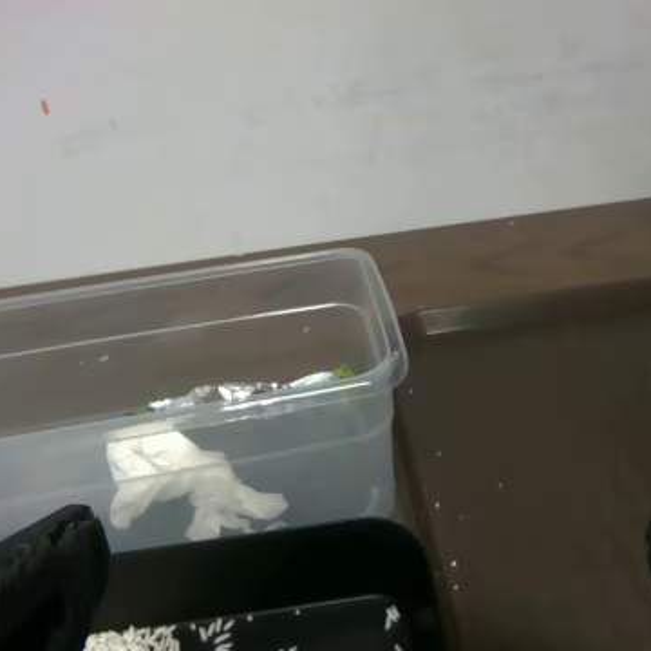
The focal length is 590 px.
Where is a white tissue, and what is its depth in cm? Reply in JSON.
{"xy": [165, 471], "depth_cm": 23.8}
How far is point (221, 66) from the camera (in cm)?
52.1
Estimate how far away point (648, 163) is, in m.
0.62
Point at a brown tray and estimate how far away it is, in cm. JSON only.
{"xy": [604, 400], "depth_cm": 36.6}
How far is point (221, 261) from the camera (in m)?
0.60
